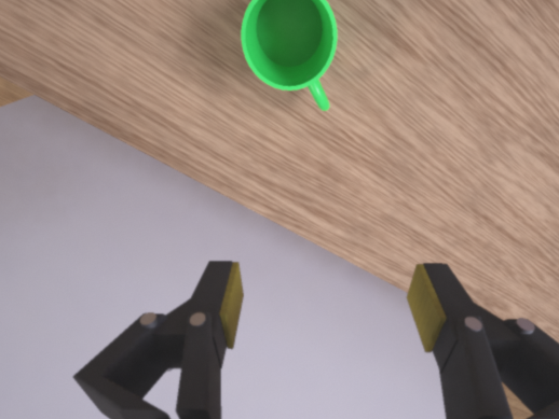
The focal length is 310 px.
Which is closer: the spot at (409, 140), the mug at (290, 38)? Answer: the mug at (290, 38)
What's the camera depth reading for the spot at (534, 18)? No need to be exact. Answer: 12 inches
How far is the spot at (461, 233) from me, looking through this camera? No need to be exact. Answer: 18 inches
